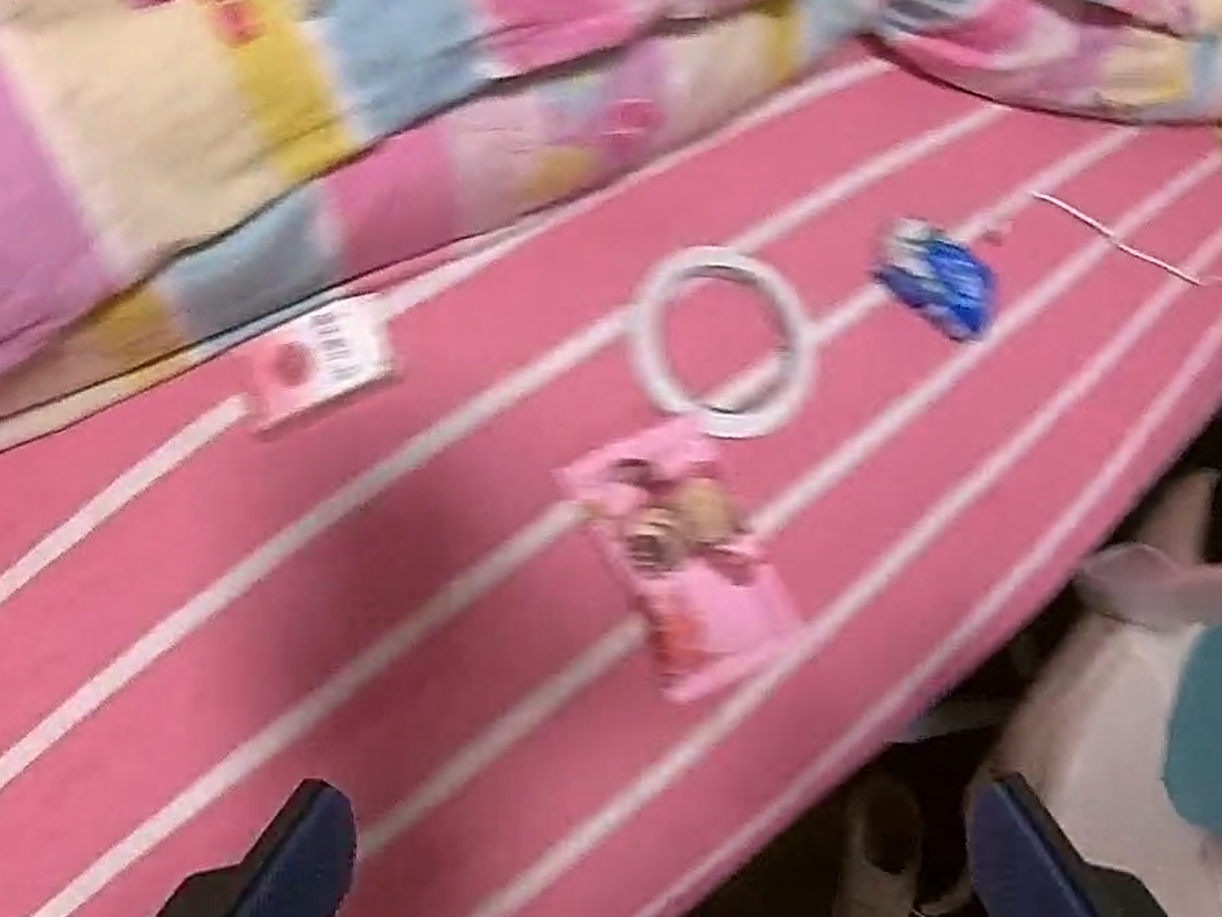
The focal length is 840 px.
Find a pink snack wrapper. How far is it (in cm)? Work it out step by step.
Pixel: (688, 553)
Edges: (627, 438), (743, 671)
Apparent size = sqrt((743 - 627)^2 + (671 - 438)^2) = 260 px
Real size: about 12.5 cm
Depth = focal length * real size / apparent size = 840 * 12.5 / 260 = 40.4 cm
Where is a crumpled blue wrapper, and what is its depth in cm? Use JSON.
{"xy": [940, 280], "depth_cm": 46.3}
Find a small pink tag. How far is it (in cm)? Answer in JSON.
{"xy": [319, 362], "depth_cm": 32.0}
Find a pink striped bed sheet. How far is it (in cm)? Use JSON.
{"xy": [122, 710], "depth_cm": 31.1}
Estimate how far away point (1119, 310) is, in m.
0.55
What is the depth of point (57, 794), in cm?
29.6
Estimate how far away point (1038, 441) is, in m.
0.51
